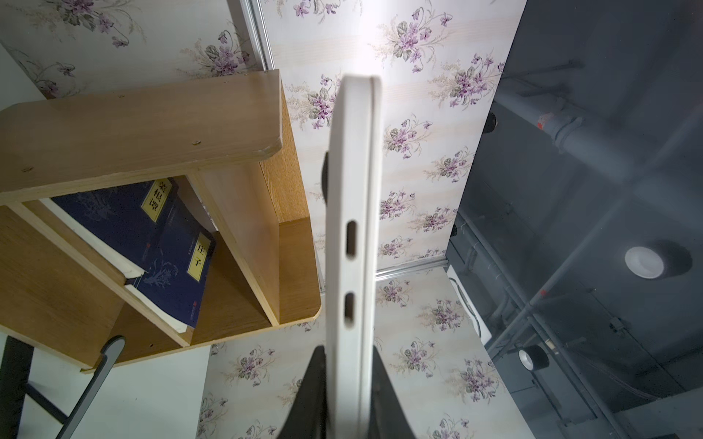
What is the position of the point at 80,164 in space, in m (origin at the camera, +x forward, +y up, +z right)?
(0.233, 0.047, -0.253)

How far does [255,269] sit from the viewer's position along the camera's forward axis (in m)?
0.351

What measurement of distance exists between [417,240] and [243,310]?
2.356ft

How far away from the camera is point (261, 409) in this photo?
78.3 cm

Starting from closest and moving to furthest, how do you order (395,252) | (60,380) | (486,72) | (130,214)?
(130,214)
(60,380)
(486,72)
(395,252)

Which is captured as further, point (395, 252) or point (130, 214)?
point (395, 252)

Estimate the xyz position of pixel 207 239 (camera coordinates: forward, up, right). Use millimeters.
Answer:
(501, -43, -286)

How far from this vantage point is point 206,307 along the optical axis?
1.513ft

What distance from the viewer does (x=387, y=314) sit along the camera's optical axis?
3.163 feet

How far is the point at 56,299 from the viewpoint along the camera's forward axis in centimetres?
36.8

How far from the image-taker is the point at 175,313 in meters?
0.372

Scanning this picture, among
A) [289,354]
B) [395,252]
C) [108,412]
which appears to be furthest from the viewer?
[395,252]

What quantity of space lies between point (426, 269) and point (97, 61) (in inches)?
43.76

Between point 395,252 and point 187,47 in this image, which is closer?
point 187,47

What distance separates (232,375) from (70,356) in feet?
1.856

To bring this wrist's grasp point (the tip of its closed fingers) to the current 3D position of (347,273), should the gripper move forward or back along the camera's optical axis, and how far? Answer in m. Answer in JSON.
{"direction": "back", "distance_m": 0.041}

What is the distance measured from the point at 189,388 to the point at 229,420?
19.5 centimetres

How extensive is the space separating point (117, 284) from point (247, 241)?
0.508 ft

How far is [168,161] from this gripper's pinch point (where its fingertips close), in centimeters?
23.1

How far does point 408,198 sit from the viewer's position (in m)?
0.828

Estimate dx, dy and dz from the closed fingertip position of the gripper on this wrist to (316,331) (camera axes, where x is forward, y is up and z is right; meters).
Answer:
(0.837, -0.359, -0.119)

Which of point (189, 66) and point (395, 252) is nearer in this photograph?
point (189, 66)

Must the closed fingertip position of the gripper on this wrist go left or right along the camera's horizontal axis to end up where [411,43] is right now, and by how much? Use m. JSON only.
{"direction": "right", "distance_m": 0.138}

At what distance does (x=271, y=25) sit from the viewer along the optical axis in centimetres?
46.4

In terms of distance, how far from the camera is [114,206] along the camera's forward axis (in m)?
0.298

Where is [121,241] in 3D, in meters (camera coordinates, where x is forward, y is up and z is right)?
(0.295, -0.029, -0.271)

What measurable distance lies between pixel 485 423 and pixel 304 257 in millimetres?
733
